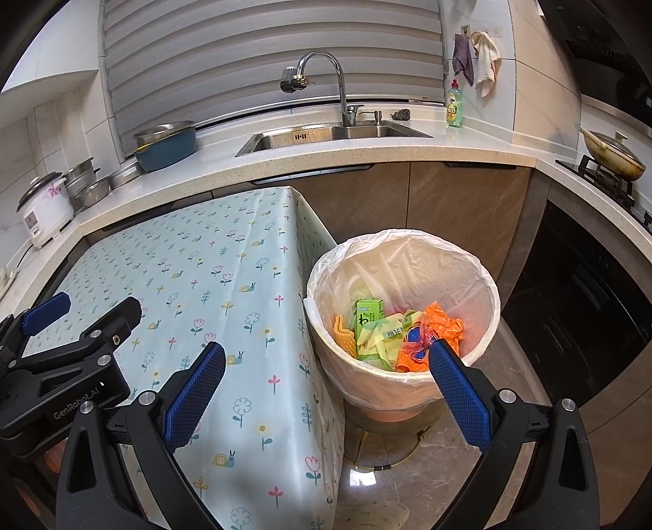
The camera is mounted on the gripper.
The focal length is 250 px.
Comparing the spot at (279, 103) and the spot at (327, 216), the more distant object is the spot at (279, 103).
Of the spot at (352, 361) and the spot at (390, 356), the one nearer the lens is the spot at (352, 361).
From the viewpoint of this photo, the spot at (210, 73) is 0.750 meters away.
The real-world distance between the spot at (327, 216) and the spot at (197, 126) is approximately 0.820 meters.
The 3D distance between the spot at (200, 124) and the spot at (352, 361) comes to 1.175 meters.
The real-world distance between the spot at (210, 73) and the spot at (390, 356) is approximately 1.228 meters.
